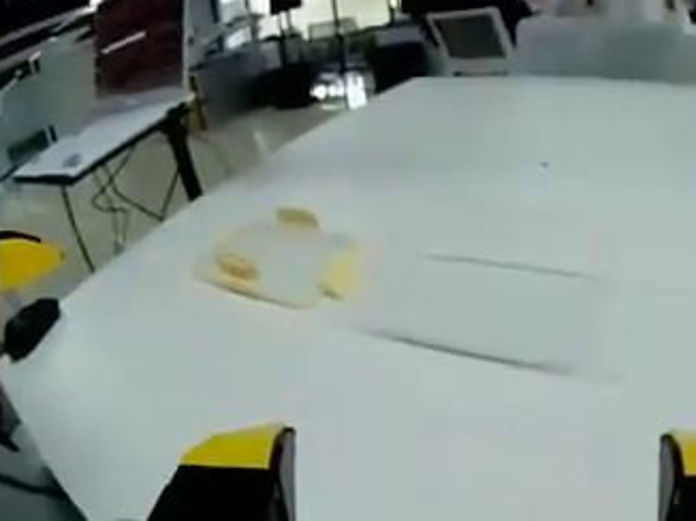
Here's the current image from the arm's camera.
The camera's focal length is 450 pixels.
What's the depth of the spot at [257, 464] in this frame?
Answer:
About 0.095 meters from the camera.
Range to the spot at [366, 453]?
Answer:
Close to 0.251 meters.
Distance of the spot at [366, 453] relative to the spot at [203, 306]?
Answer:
Somewhere around 0.241 meters.
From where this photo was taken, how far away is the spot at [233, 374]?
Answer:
Roughly 0.338 meters from the viewpoint.
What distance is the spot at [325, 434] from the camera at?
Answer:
0.270 meters.
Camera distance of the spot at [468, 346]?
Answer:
Somewhere near 0.302 meters.
